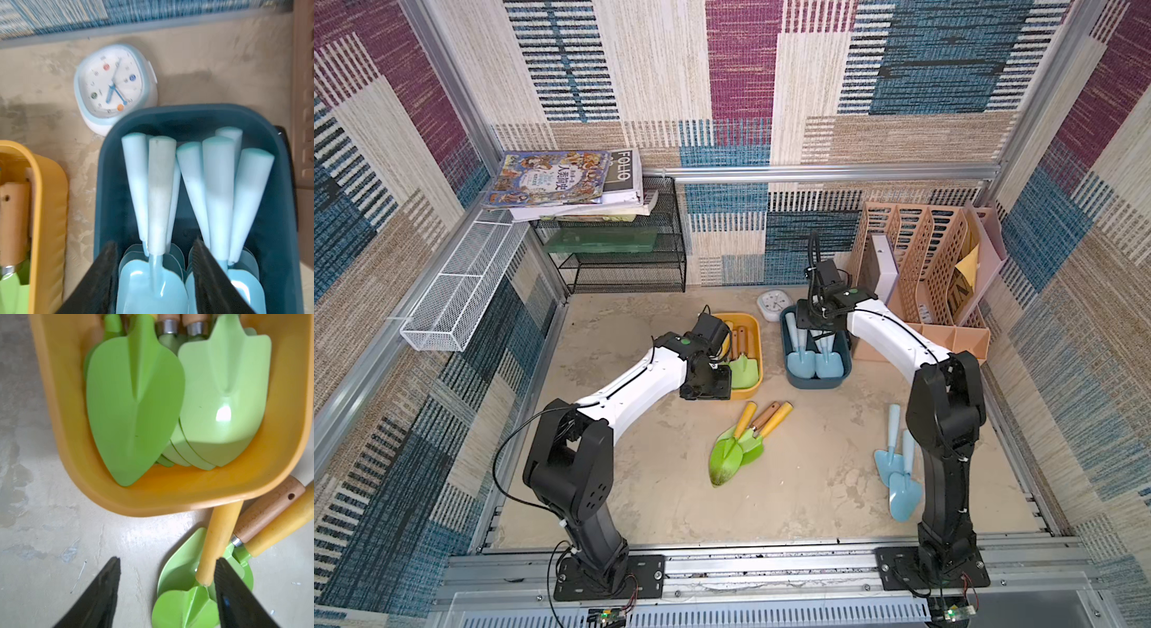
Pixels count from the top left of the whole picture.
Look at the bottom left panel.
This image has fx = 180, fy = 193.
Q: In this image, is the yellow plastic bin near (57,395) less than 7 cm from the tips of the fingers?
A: no
